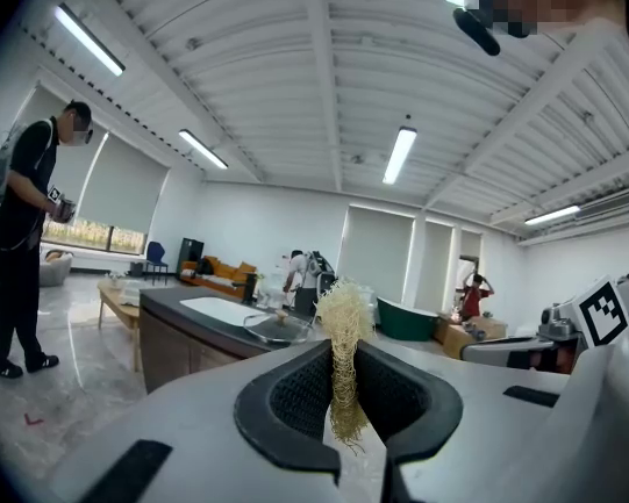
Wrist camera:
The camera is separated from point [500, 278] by 9.2 feet.
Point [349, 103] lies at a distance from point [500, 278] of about 15.8 feet.
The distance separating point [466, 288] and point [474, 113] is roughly 9.5 feet.
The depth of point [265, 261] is 12.8 feet.
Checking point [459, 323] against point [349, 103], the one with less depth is point [349, 103].
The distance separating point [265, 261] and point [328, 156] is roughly 8.3 feet.
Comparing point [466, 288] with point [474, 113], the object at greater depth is point [466, 288].
